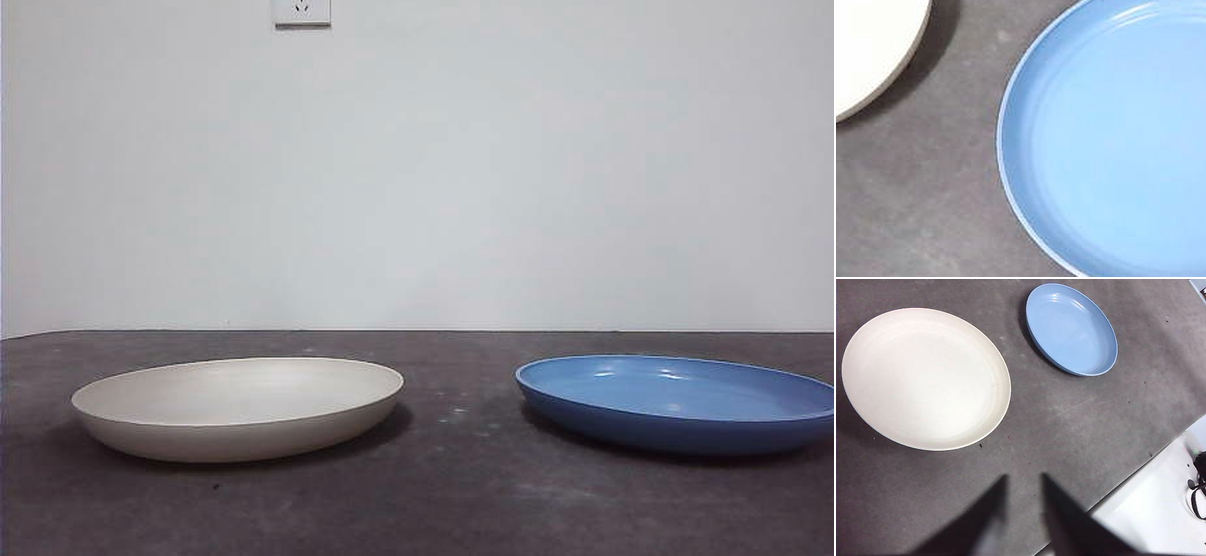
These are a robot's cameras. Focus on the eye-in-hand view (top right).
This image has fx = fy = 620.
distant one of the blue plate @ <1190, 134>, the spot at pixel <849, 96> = the spot at pixel <849, 96>
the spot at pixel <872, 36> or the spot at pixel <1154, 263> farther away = the spot at pixel <872, 36>
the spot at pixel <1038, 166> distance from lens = 369 mm
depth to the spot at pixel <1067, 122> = 379 mm
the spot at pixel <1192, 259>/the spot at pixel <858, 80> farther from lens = the spot at pixel <858, 80>
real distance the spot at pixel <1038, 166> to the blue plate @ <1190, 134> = 88 mm
